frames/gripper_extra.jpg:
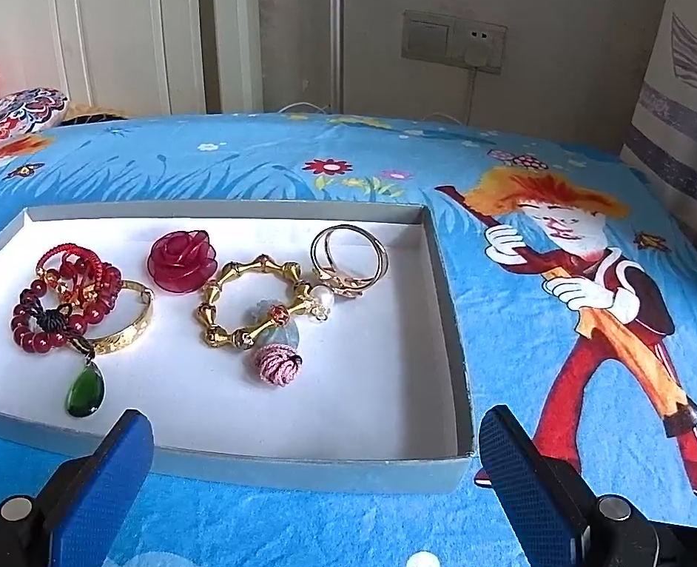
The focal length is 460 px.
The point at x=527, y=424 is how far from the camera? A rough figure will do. about 8 inches
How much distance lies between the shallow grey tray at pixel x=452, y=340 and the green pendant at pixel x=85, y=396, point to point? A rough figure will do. about 7 inches
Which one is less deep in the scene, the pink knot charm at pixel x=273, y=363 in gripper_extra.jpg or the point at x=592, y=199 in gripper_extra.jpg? the pink knot charm at pixel x=273, y=363 in gripper_extra.jpg
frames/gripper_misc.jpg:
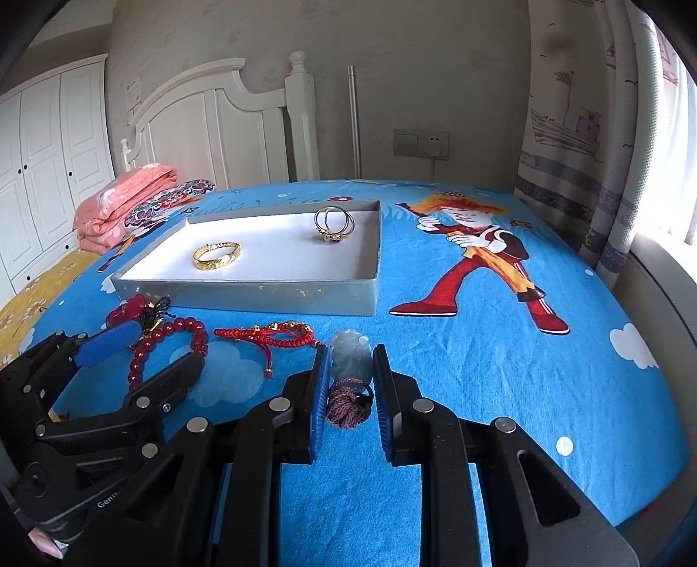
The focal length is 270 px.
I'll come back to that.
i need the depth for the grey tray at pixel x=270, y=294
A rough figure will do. about 8 inches
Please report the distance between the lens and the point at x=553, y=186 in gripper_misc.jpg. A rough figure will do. about 15 inches
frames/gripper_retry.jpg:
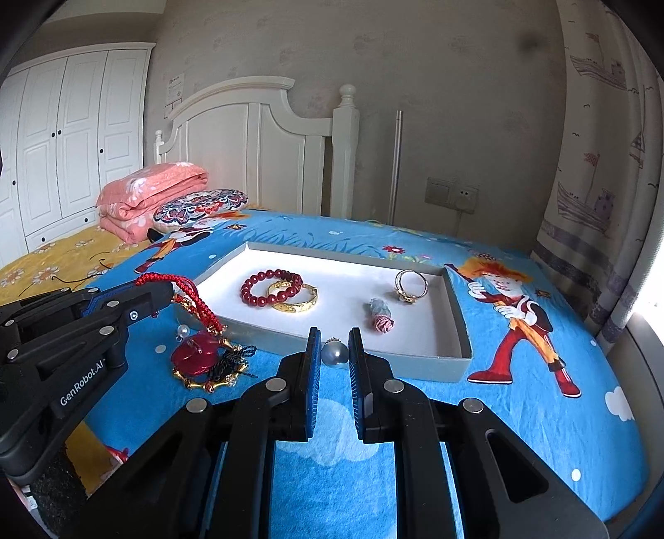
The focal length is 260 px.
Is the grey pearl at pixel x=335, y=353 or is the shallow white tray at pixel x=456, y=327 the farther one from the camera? the shallow white tray
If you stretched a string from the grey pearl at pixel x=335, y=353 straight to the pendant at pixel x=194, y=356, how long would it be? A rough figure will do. about 6 inches
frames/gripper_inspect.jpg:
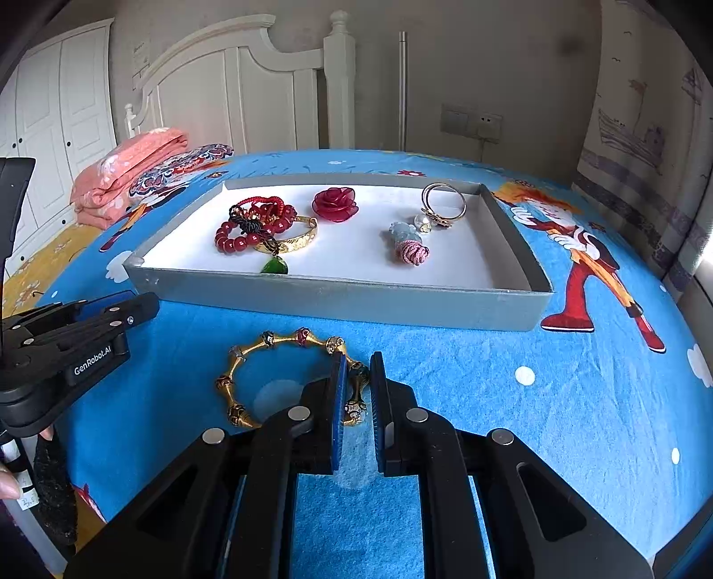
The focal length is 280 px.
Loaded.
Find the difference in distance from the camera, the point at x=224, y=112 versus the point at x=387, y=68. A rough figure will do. about 9 inches
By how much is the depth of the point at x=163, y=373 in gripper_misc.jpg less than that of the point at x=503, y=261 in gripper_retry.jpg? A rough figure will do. 14 inches
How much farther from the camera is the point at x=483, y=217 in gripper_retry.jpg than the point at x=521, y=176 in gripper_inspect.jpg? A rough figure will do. 13 inches
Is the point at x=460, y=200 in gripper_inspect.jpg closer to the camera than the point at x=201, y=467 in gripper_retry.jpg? no
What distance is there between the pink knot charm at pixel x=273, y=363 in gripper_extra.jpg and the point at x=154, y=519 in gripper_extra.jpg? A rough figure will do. about 3 inches
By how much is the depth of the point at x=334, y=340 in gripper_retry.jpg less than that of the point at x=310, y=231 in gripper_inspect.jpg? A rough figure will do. 4 inches
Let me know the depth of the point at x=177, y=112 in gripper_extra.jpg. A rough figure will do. about 34 inches
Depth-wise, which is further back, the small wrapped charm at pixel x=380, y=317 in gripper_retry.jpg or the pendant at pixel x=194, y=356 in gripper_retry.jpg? the small wrapped charm
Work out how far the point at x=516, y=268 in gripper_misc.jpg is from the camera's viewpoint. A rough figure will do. about 9 inches
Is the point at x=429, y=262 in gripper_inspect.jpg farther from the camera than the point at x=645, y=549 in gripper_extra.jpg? yes
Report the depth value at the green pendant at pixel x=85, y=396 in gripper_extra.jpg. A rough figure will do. about 7 inches
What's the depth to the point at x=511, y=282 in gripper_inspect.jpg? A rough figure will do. about 7 inches
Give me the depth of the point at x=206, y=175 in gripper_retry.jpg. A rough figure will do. about 47 inches
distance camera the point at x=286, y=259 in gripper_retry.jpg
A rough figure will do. about 14 inches
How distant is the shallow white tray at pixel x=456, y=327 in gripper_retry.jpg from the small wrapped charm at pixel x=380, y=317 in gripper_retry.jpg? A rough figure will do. about 3 inches
